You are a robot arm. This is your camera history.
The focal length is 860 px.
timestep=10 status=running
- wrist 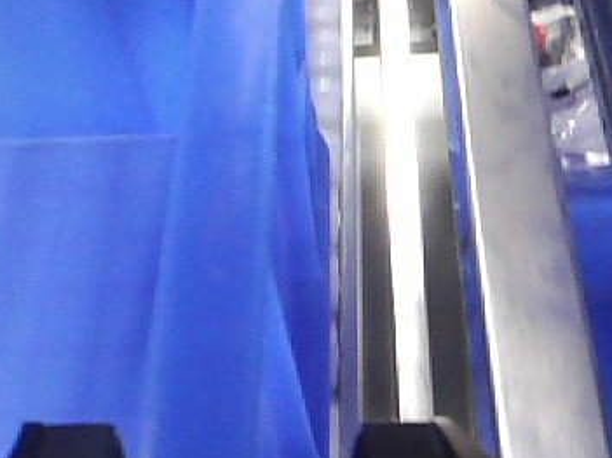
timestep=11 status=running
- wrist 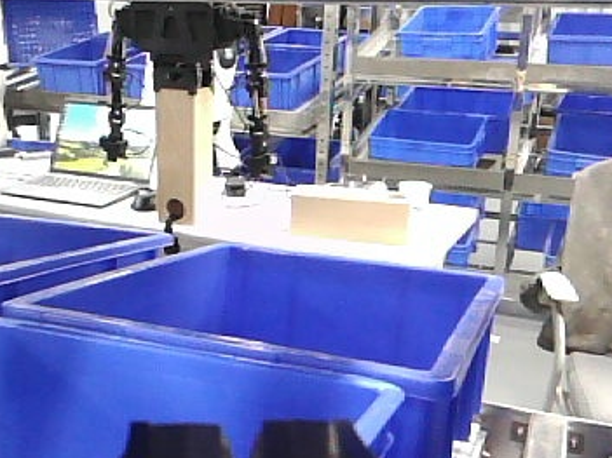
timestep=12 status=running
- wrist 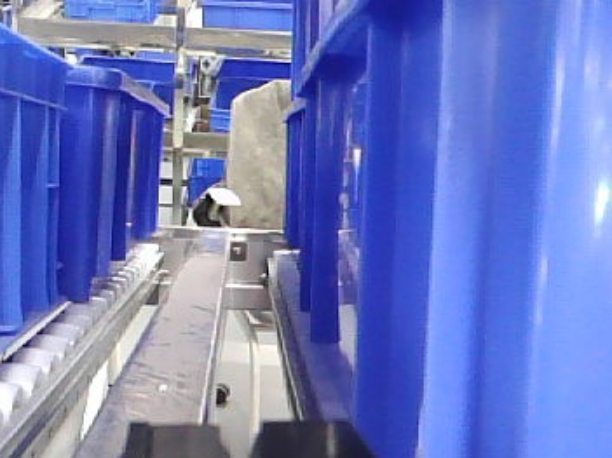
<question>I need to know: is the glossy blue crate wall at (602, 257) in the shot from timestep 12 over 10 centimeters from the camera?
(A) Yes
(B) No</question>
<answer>A</answer>
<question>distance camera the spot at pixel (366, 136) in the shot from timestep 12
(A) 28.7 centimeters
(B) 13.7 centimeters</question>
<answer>A</answer>
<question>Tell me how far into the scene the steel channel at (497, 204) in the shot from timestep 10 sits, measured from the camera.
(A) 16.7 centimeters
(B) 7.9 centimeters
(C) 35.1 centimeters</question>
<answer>C</answer>
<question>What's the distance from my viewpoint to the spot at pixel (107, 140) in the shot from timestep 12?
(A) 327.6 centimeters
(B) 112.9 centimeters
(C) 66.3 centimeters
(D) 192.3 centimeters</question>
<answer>C</answer>
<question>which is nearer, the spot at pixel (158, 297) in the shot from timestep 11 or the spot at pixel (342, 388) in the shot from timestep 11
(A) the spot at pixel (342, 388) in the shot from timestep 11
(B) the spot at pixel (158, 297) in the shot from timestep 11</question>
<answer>A</answer>
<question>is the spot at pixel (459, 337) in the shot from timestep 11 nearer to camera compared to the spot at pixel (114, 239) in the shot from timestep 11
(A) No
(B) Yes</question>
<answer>B</answer>
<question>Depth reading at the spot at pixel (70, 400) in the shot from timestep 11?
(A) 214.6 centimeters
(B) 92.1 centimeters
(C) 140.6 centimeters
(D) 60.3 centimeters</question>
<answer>D</answer>
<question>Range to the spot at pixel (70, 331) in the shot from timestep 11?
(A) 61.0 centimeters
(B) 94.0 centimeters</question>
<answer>A</answer>
